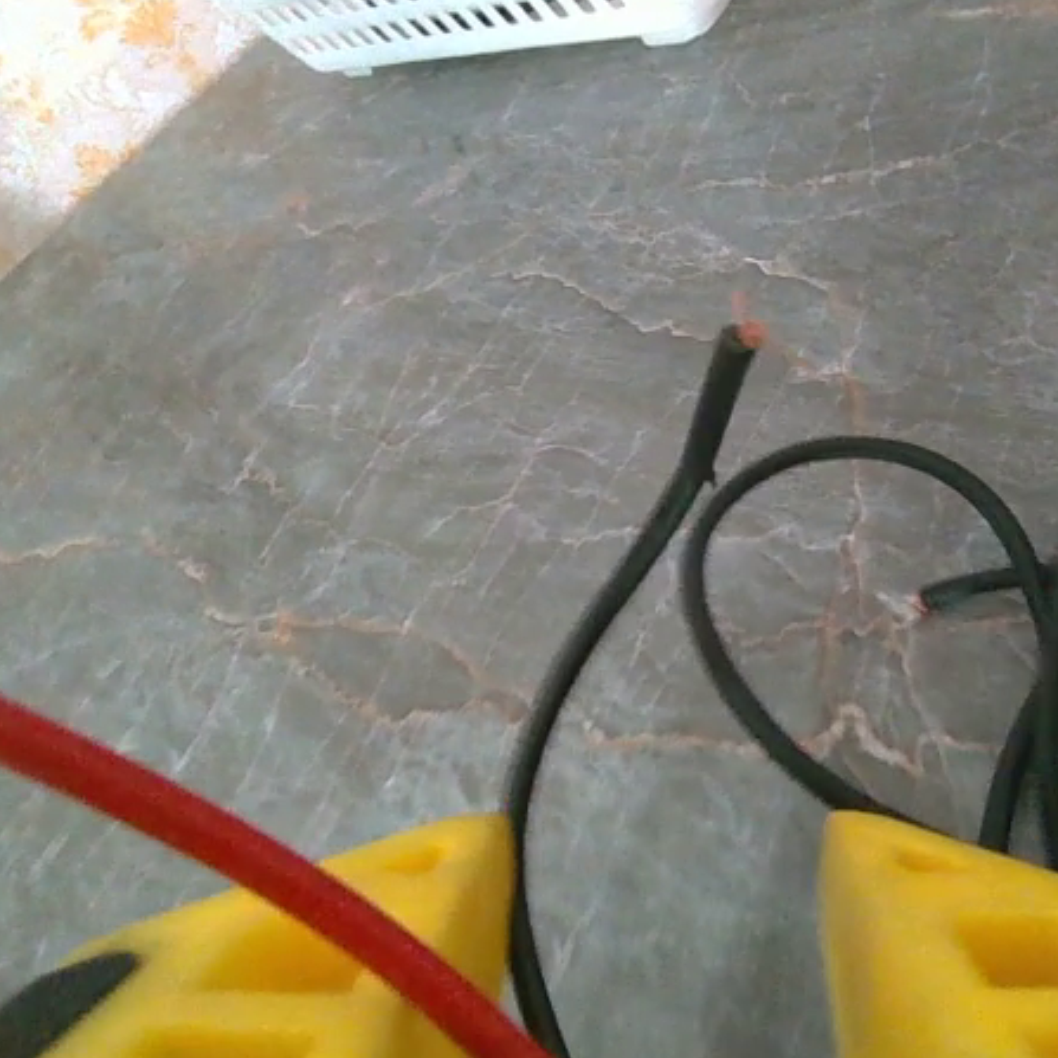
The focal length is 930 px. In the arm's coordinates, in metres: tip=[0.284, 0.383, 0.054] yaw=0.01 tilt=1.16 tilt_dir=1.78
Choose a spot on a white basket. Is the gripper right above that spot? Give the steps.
White basket: pixel (349, 10)
Spot straight below the gripper: (780, 932)
Offset right in the picture ≈ -0.106 m
Offset up in the picture ≈ 0.277 m
Picture right, in the arm's axes = (cos(yaw), sin(yaw)) = (cos(0.01), sin(0.01)) = (1.000, 0.010)
Picture up, in the arm's axes = (-sin(yaw), cos(yaw)) = (-0.010, 1.000)
Move = offset right · picture right + offset up · picture up = -0.106 · (1.000, 0.010) + 0.277 · (-0.010, 1.000) = (-0.109, 0.276) m
New position = tip + move = (0.284, 0.383) + (-0.109, 0.276) = (0.175, 0.659) m
Length of the move = √((-0.109)² + 0.276²) = 0.297 m
Lined up (within 0.02 m)? 0.297 ≥ 0.02, so no
